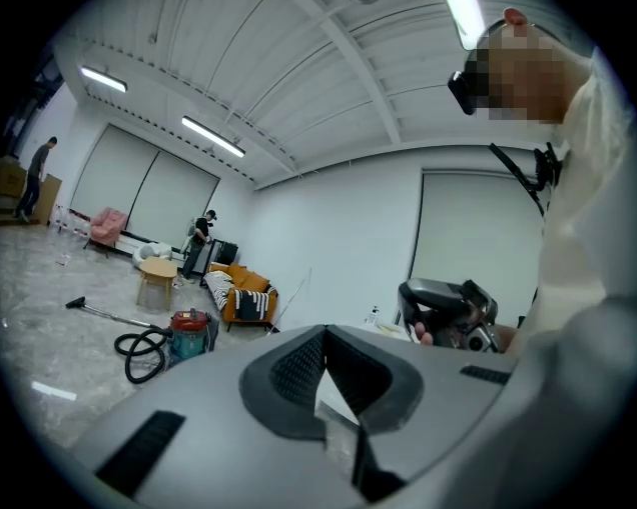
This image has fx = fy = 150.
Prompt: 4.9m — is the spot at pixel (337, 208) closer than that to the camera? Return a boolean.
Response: true

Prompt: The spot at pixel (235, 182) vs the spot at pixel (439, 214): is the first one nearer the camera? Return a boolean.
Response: false

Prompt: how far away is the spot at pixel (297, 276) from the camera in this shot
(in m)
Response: 2.08m

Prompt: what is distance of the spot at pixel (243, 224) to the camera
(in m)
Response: 3.95m

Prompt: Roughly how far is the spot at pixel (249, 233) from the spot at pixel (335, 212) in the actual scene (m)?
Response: 2.41m

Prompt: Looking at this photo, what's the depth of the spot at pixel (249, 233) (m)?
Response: 3.50m

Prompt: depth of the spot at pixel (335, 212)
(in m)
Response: 1.99m

